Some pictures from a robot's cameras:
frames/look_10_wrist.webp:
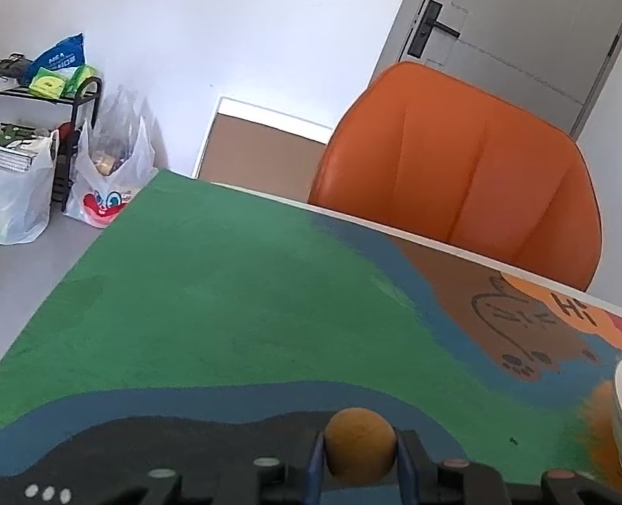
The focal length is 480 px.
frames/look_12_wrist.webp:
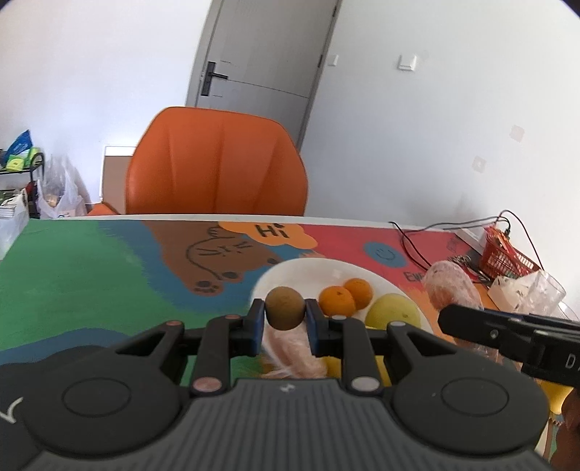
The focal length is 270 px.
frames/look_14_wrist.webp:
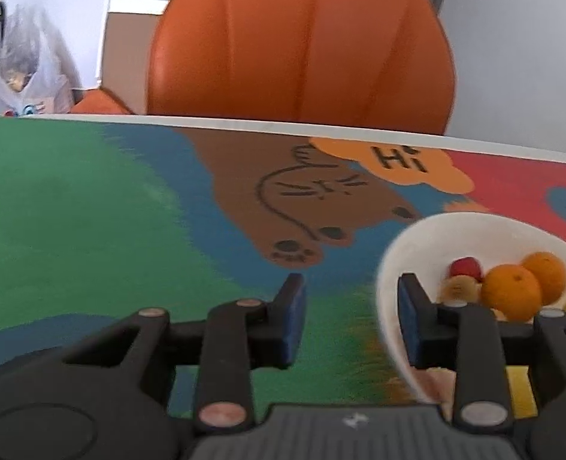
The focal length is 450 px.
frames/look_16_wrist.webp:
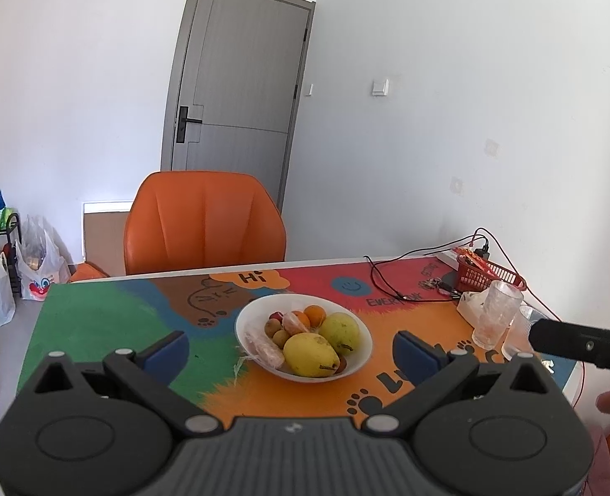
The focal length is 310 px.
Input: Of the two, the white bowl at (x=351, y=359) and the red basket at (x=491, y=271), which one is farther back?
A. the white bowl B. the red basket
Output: B
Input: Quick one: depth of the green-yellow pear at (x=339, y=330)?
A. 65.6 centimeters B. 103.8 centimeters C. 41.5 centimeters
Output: C
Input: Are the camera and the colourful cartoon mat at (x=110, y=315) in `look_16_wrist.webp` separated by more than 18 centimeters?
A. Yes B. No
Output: A
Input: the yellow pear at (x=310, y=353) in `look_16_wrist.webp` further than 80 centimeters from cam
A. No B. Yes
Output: A
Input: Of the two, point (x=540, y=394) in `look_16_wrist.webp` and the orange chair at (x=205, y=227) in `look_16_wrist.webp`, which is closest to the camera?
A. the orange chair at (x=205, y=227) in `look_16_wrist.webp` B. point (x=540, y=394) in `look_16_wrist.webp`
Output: B
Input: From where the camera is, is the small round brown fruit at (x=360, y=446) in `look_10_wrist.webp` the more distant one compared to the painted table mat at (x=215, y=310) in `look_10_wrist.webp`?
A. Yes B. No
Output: B
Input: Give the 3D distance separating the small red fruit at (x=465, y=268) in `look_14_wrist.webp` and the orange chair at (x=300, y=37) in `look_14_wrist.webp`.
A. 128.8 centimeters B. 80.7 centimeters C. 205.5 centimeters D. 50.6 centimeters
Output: D
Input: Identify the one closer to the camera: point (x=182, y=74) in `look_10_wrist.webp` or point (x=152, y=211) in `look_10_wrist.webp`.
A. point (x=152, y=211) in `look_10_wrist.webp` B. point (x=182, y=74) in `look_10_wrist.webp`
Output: A
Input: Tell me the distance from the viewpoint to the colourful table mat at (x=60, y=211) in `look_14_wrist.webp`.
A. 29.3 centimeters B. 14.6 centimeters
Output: A
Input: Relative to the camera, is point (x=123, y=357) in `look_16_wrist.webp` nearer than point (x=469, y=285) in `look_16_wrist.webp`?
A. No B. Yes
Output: B
